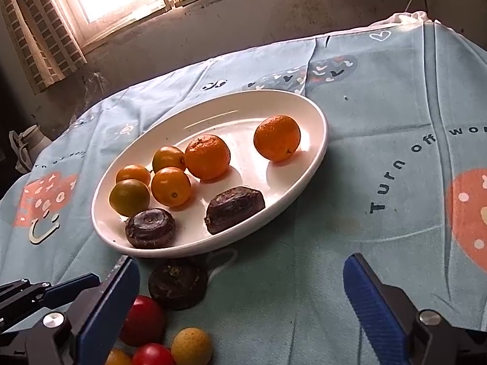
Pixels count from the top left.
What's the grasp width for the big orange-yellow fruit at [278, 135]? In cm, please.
4 centimetres wide.
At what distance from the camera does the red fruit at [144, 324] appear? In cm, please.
Close to 17 centimetres.
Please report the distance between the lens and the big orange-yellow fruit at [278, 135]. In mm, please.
The depth is 260 millimetres.
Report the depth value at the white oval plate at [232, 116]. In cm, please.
Depth: 37 centimetres.
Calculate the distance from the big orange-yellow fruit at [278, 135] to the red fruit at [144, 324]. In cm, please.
I get 19 centimetres.
